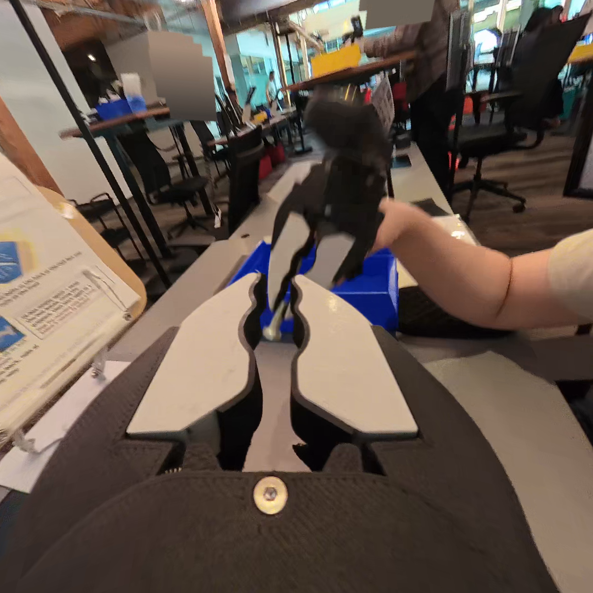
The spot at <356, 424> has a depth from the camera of 66 millimeters.
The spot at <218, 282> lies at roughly 751 millimeters from the camera.
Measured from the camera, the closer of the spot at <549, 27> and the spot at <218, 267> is the spot at <218, 267>.
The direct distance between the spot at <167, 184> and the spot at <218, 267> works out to 2613 millimeters.
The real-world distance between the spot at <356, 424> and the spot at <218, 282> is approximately 724 millimeters.
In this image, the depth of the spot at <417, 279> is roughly 414 millimeters.
